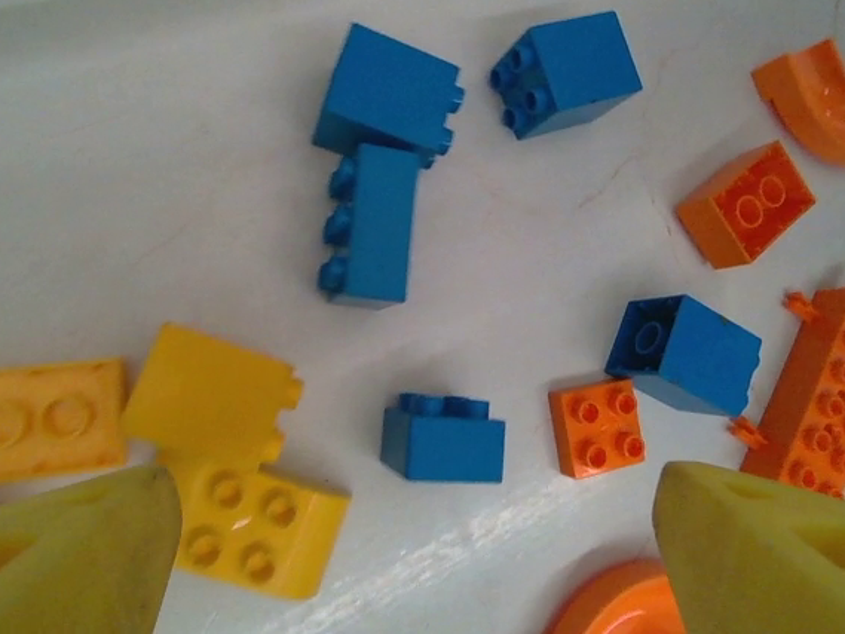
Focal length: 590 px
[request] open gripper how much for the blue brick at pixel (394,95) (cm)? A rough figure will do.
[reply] 4 cm
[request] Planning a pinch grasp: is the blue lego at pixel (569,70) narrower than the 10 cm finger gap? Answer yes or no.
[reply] Yes
